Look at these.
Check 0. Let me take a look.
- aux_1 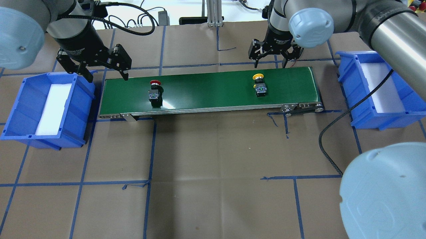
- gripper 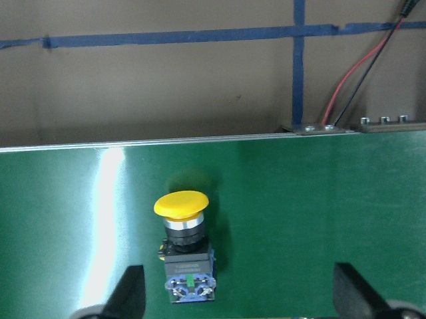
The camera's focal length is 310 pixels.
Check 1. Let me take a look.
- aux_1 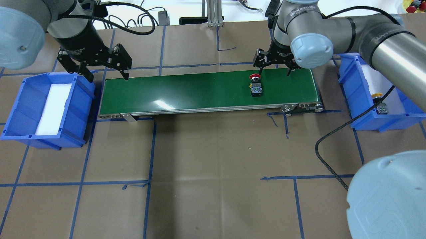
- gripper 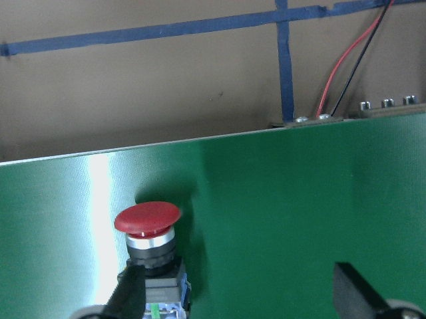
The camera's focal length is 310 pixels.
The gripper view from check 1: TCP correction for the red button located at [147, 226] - Left 51 millimetres, then up 16 millimetres
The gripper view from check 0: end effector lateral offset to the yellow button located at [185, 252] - Left 33 millimetres
